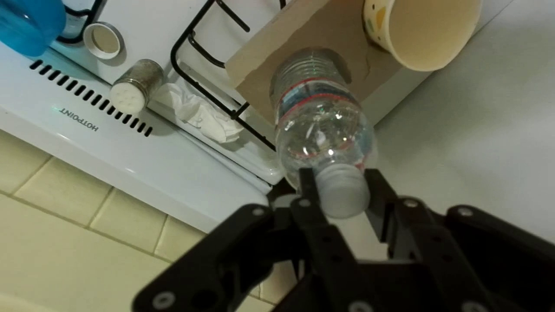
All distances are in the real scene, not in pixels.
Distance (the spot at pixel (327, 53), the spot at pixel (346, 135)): 99 millimetres
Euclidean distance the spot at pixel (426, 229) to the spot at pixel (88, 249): 376 millimetres
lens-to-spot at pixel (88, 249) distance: 359 millimetres
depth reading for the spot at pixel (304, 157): 181 millimetres
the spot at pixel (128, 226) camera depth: 413 millimetres
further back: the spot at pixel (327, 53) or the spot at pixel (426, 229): the spot at pixel (327, 53)
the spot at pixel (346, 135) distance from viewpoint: 179 millimetres
